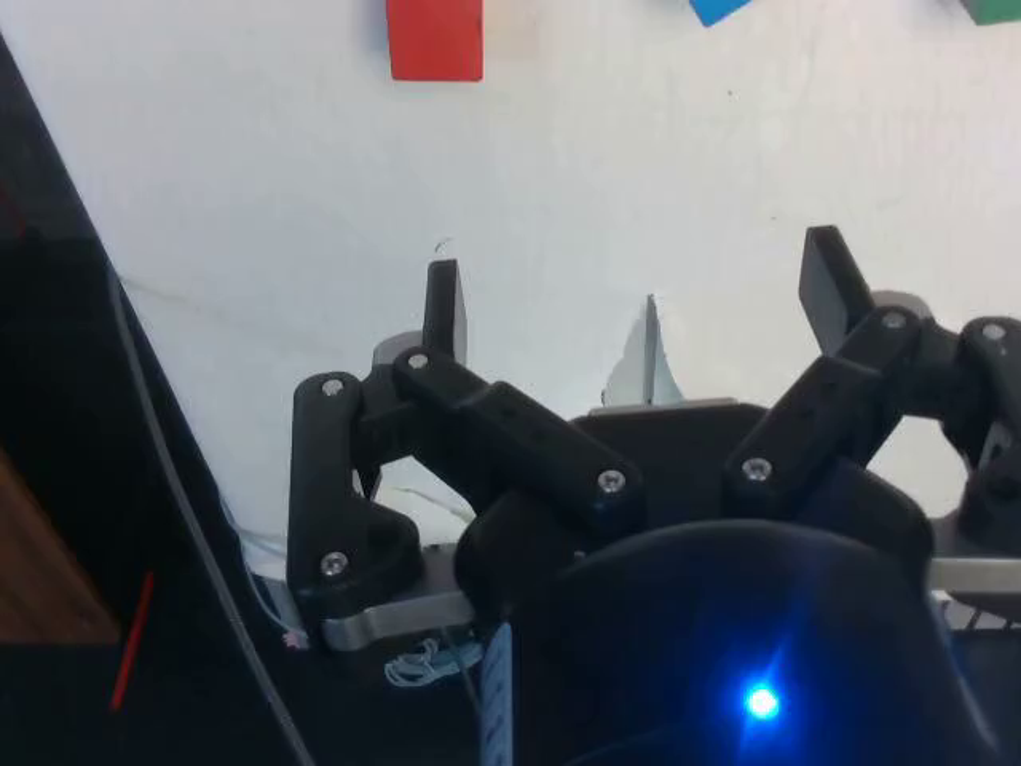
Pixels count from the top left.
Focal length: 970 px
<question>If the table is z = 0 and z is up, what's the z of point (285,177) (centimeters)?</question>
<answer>about 0.0 centimetres</answer>
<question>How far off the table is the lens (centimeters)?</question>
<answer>about 53.4 centimetres</answer>
